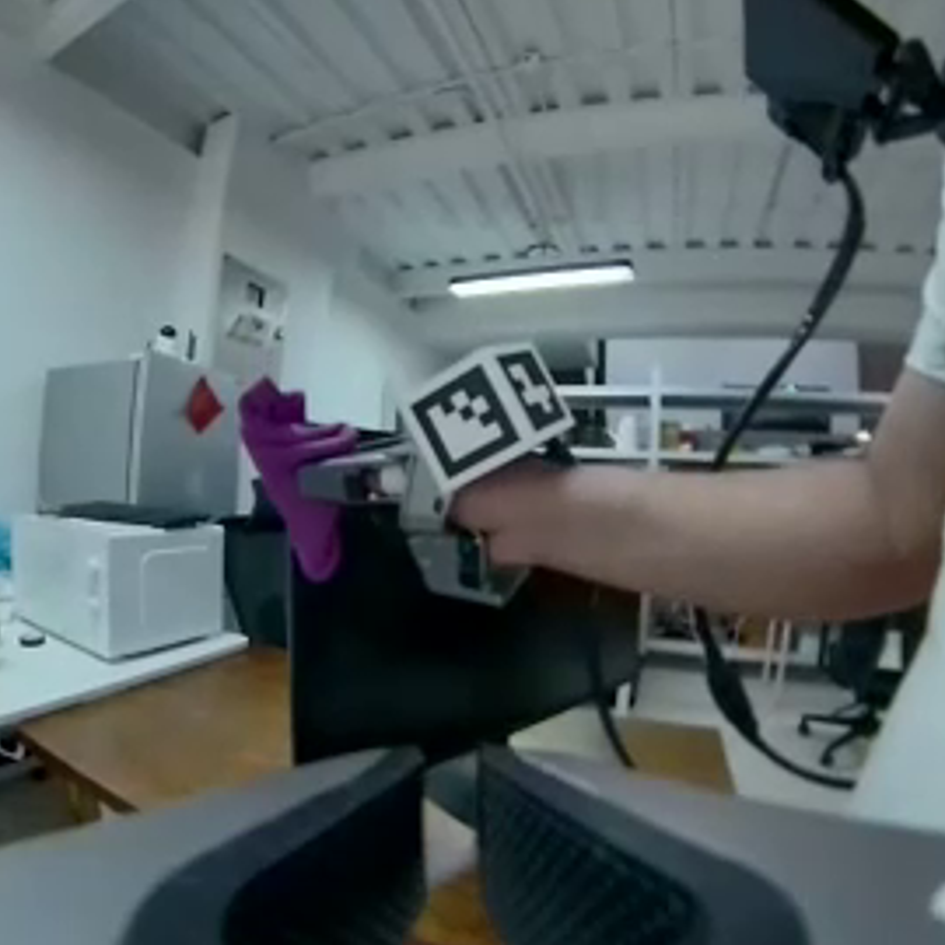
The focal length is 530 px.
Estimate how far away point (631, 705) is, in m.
2.333
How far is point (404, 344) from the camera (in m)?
4.134
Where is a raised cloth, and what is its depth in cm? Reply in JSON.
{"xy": [288, 463], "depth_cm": 38.5}
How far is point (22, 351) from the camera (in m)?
1.523
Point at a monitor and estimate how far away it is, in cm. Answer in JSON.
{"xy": [393, 656], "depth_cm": 49.2}
